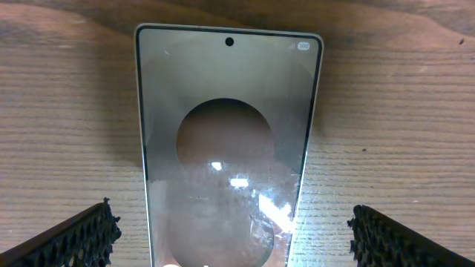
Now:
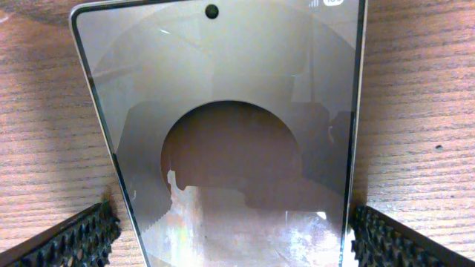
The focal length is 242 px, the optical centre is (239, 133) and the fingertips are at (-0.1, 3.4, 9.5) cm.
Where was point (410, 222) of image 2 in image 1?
[343, 203]
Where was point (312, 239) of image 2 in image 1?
[274, 205]
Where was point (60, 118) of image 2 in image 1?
[104, 96]
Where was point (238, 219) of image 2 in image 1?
[224, 186]
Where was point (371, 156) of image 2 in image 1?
[320, 152]
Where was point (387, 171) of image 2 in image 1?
[330, 164]
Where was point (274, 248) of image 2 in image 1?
[247, 211]
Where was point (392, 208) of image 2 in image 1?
[332, 192]
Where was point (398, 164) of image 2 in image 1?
[338, 159]
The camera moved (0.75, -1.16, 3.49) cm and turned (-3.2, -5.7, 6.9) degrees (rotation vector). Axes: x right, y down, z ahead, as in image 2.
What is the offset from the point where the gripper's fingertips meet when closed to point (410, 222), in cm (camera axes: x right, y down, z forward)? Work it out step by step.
Same point in image 1: (343, 203)
Lens distortion: small
With the camera's turn undone = (343, 203) rotated by (3.2, 5.7, -6.9) degrees = (379, 177)
Disparity in y = 177 - 222 = -45 px
Pixels from centre = 177 - 133 = 44 px
Depth = (focal length × move down - pixels from centre × move ahead) / disparity = (242 × (-1.16) - 44 × 3.49) / (-45) = (-280.72 - 153.56) / (-45) = -434.28 / (-45) = 9.7 cm
Right of the camera = (x - centre x) × depth / focal length = (410 - 239) × 9.7 / 242 = 6.9 cm
Down from the camera = (y - centre y) × depth / focal length = (222 - 133) × 9.7 / 242 = 3.6 cm
From the fingertips = (right, down, depth) - fingertips = (6.9, 3.6, 9.7) - (-0.1, 3.4, 9.5) = (7.0, 0.2, 0.2) cm
Would the fingertips close on that exact spot? no
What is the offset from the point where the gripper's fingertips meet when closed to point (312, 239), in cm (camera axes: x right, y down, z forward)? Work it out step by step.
Same point in image 1: (274, 205)
Lens distortion: small
With the camera's turn undone = (274, 205) rotated by (3.2, 5.7, -6.9) degrees = (306, 186)
Disparity in y = 186 - 239 = -53 px
Pixels from centre = 186 - 133 = 53 px
Depth = (focal length × move down - pixels from centre × move ahead) / disparity = (242 × (-1.16) - 53 × 3.49) / (-53) = (-280.72 - 184.97) / (-53) = -465.69 / (-53) = 8.8 cm
Right of the camera = (x - centre x) × depth / focal length = (312 - 239) × 8.8 / 242 = 2.7 cm
Down from the camera = (y - centre y) × depth / focal length = (239 - 133) × 8.8 / 242 = 3.9 cm
From the fingertips = (right, down, depth) - fingertips = (2.7, 3.9, 8.8) - (-0.1, 3.4, 9.5) = (2.8, 0.5, -0.7) cm
Would the fingertips close on that exact spot? maybe
